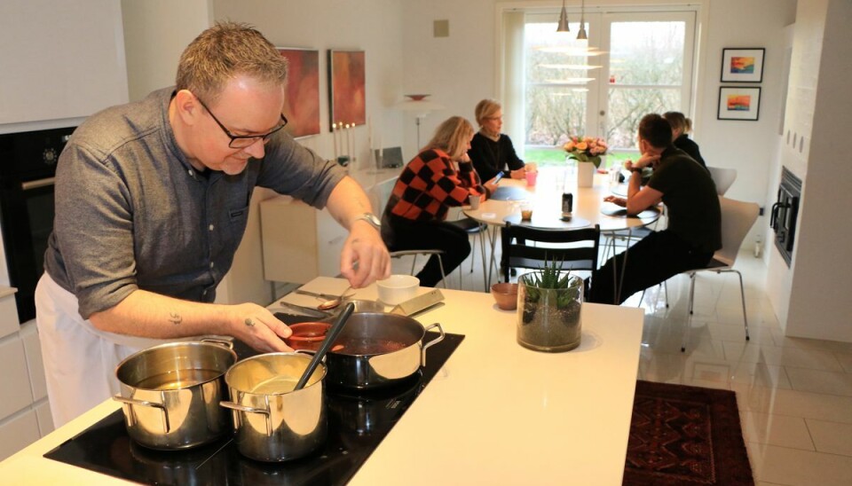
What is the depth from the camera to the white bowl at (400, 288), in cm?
214.1
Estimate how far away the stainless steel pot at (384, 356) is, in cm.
155.2
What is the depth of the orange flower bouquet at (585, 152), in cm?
500.0
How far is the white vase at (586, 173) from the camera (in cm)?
507.4
